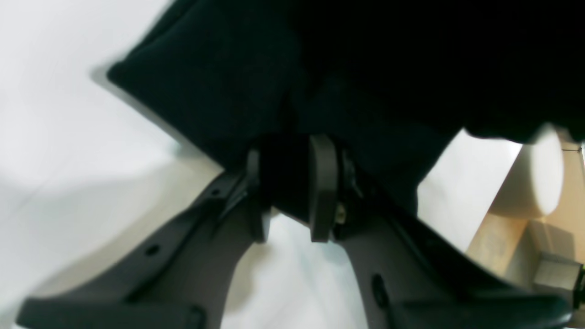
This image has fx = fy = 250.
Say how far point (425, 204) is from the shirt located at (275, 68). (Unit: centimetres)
14.1 cm
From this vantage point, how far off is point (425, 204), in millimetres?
180 mm
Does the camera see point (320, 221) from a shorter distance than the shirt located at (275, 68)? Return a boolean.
true
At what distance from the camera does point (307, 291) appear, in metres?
0.134 m
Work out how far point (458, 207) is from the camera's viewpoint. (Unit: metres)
0.198 m
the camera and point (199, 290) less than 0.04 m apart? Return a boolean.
false
